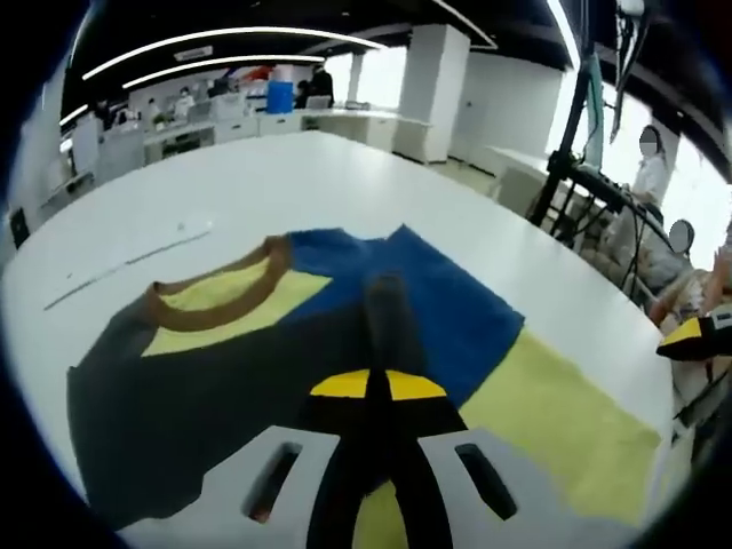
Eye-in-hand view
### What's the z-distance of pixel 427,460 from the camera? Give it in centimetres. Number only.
4.9

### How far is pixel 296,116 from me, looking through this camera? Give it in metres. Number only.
1.806

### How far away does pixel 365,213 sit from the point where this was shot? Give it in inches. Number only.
11.3

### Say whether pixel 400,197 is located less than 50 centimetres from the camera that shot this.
yes

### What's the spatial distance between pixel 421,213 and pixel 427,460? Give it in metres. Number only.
0.292

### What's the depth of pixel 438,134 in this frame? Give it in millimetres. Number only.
3631

